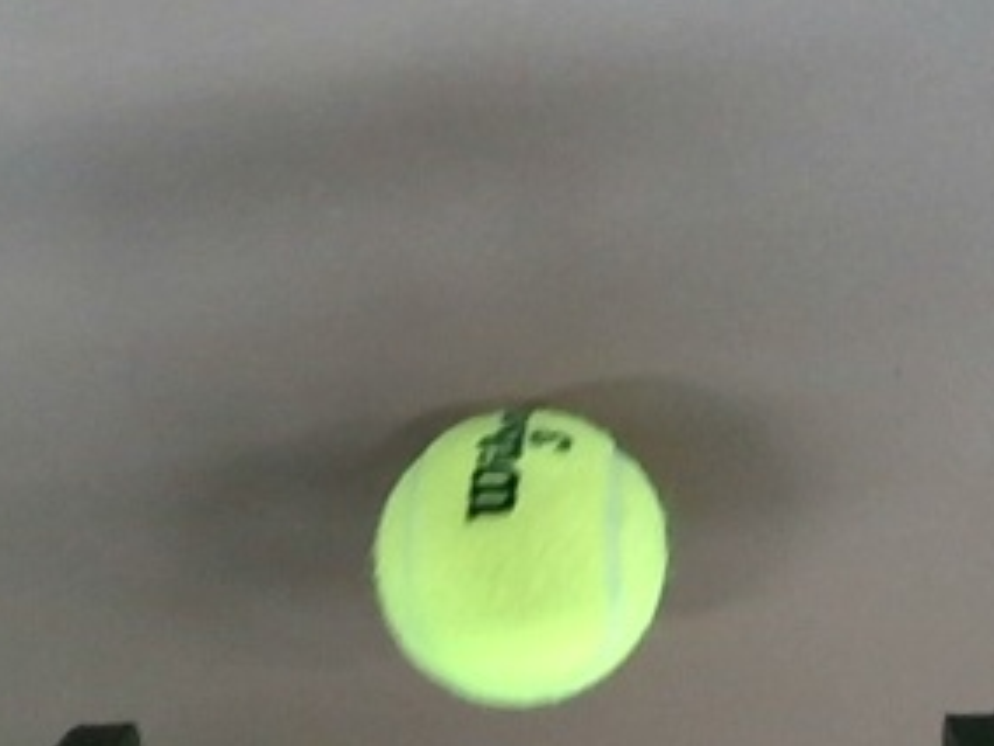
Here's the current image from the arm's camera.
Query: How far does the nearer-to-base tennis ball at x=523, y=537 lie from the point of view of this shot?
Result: 29.0 cm
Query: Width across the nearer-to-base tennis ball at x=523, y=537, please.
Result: 6.5 cm
